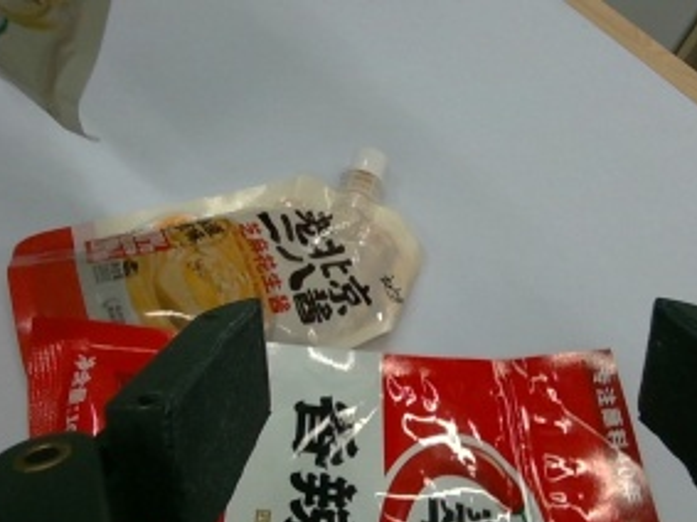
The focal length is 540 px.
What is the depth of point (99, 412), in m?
0.17
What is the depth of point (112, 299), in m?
0.19
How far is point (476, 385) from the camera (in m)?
0.23
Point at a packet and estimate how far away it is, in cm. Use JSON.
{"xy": [294, 242], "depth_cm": 23.9}
